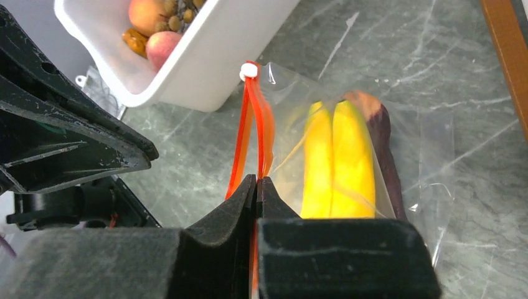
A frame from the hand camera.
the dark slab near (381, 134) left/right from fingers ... right 13 centimetres
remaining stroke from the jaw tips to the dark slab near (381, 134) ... 12 centimetres
